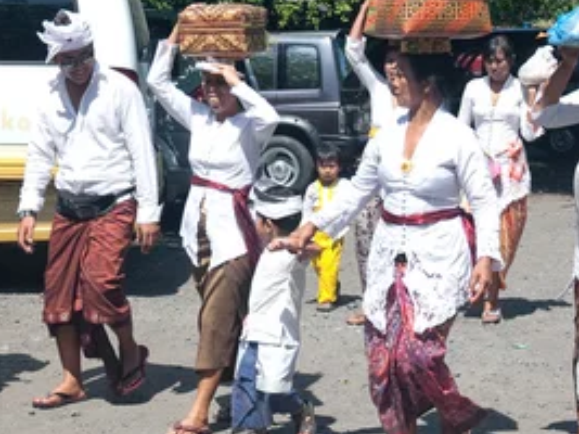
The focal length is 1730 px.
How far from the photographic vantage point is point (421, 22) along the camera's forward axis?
701cm

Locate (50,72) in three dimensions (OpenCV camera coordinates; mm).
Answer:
(-1578, -954, 11476)

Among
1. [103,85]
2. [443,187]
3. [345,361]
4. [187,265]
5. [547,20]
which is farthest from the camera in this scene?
[547,20]

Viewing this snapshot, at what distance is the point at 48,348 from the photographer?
1004 cm

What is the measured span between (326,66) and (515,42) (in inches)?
214

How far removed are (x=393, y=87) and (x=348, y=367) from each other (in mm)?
2885

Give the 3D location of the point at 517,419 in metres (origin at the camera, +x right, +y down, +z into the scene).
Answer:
(1.07, 0.95, 8.17)

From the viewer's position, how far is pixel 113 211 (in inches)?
325

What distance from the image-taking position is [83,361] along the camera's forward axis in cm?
978

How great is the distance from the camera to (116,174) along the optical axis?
823cm

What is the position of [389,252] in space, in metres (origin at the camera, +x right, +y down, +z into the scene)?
(0.40, 0.14, 6.96)

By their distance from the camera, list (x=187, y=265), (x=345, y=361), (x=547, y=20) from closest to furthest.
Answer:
1. (x=345, y=361)
2. (x=187, y=265)
3. (x=547, y=20)

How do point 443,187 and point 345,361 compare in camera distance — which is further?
point 345,361

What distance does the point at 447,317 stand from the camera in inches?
271

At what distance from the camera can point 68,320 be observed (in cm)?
831

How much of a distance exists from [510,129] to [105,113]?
3744 millimetres

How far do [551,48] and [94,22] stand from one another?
457cm

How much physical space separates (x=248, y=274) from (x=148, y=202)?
67cm

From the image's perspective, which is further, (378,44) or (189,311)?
(378,44)

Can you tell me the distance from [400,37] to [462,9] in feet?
1.21

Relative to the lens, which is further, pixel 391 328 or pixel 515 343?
pixel 515 343

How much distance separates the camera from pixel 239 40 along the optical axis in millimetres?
7705

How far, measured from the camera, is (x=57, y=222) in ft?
27.5
